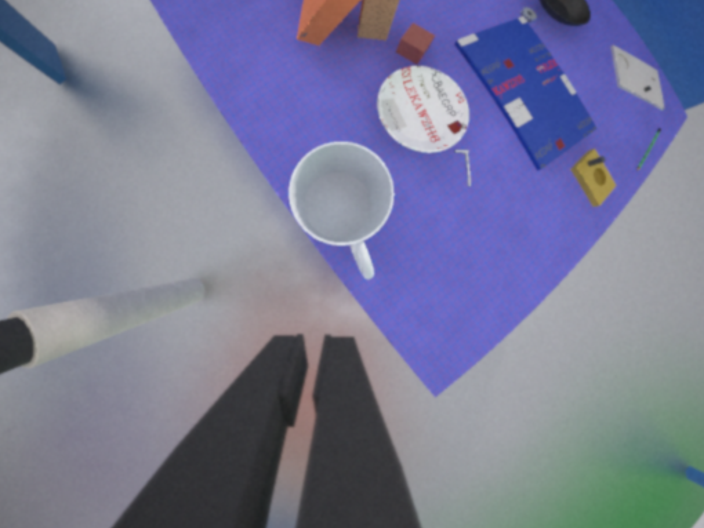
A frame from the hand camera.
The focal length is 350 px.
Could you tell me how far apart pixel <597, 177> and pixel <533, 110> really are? around 15.2 centimetres
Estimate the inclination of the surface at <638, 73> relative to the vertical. around 90°
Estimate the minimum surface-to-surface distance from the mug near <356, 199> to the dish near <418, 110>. around 5.9 centimetres
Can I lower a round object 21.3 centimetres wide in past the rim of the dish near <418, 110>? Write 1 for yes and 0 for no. 0
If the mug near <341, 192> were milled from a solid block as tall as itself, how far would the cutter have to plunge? around 8.8 centimetres
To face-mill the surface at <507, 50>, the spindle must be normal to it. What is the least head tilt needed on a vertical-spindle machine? around 0°
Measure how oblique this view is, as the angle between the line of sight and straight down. around 5°
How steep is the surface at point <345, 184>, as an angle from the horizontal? around 0°
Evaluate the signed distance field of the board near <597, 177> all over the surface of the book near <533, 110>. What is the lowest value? around 2.2 centimetres
